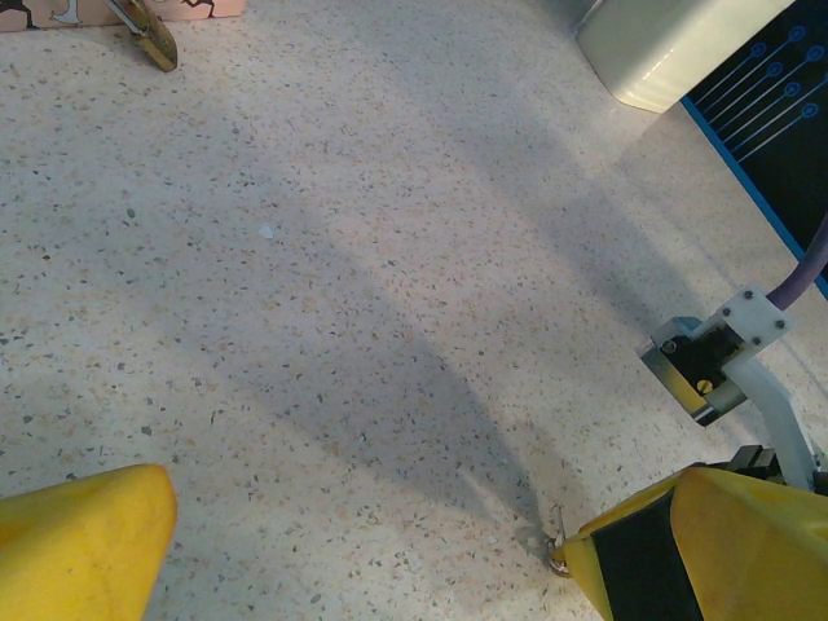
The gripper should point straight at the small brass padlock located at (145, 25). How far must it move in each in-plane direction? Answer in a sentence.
The horizontal and vertical correction to target the small brass padlock located at (145, 25) is 0.149 metres left and 0.087 metres up.
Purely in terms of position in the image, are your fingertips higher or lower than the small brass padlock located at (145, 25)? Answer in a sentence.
In the image, the fingertips appear lower than the small brass padlock located at (145, 25).
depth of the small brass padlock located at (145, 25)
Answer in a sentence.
From the lens, the small brass padlock located at (145, 25) is about 0.265 metres away.
